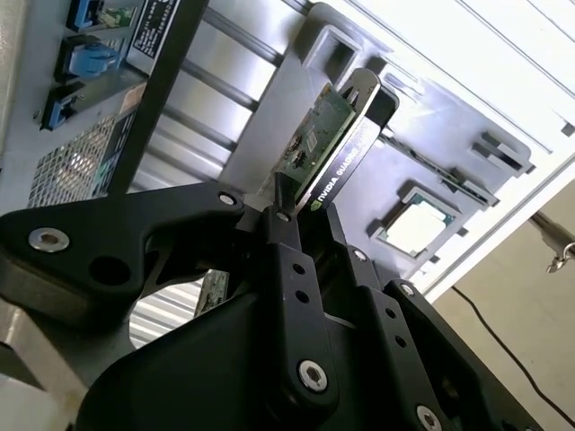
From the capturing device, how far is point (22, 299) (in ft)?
0.202

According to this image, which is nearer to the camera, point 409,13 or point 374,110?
point 374,110

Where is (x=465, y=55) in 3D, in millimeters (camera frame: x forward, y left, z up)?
(261, -133, 119)

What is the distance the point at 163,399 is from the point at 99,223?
3.9cm

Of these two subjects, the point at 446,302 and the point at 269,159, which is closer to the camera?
the point at 269,159

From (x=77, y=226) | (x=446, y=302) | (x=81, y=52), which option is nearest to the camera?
(x=77, y=226)

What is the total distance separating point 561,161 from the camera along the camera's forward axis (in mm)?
304

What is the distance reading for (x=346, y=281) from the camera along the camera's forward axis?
10.8 cm

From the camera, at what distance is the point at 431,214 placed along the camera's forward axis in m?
0.308

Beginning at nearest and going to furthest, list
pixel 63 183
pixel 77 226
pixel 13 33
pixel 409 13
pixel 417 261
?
pixel 77 226 → pixel 13 33 → pixel 63 183 → pixel 409 13 → pixel 417 261

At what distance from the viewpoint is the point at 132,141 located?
275 millimetres

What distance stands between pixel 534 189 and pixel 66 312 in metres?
0.370

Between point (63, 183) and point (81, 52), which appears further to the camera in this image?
point (63, 183)

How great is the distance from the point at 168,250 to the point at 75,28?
8.9 cm

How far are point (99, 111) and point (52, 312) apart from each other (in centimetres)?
16.0

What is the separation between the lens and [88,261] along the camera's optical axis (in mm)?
65

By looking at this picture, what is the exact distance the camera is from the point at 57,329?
6.2 centimetres

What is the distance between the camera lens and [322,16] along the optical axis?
24.3 cm

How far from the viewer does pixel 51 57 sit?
121 millimetres

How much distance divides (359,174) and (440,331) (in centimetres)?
21.9

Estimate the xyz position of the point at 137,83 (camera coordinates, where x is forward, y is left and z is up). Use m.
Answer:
(0.236, 0.099, 0.088)

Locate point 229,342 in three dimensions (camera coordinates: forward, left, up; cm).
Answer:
(6.9, 1.1, -2.5)

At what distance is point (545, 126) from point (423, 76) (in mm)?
116
